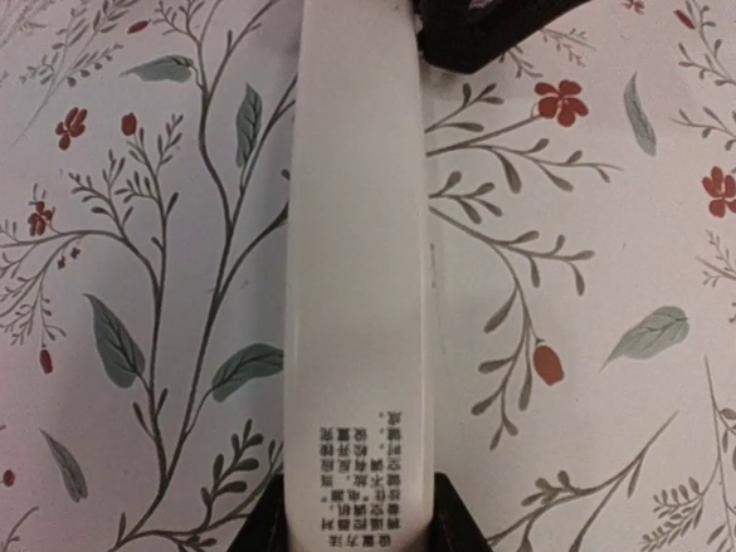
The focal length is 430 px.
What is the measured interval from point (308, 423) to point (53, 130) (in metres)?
0.15

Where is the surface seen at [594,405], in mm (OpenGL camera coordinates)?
(59, -33, -98)

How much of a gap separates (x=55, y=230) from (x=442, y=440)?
0.447 feet

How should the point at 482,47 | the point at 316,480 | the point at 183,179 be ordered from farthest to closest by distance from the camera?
the point at 183,179 > the point at 482,47 > the point at 316,480

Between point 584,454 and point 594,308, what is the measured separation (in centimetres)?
3.8

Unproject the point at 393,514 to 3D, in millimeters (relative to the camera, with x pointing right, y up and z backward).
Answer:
(5, -44, -71)

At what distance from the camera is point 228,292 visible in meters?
0.11

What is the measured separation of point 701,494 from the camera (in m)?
0.09

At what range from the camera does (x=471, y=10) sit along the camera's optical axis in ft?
0.29

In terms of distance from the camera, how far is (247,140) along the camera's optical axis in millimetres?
118

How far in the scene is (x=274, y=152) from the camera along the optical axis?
0.12m

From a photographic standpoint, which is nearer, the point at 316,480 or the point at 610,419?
the point at 316,480

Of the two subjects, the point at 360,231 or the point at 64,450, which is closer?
the point at 360,231

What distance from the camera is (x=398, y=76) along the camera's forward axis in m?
0.09

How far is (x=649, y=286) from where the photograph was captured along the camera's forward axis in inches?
4.03

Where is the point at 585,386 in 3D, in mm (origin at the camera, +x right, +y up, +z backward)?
(56, -28, -99)

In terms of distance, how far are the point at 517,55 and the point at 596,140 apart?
0.120 ft

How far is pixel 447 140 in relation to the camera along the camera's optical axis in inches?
4.49

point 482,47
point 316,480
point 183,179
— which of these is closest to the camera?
point 316,480

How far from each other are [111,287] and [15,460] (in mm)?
75

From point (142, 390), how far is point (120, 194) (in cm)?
6.1

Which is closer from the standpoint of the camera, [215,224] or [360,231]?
[360,231]

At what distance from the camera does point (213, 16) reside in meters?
0.13
